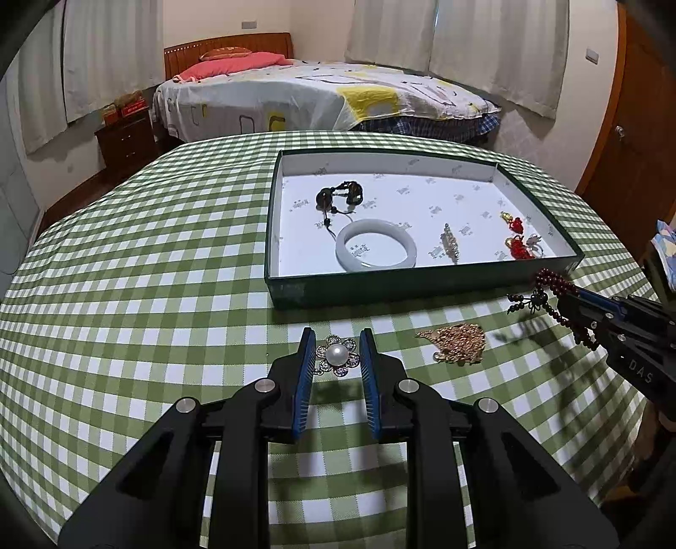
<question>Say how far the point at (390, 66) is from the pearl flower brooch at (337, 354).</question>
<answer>~213.6 cm</answer>
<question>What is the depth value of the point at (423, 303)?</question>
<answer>~18.8 cm</answer>
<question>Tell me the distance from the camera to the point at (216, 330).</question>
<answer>~16.3 cm</answer>
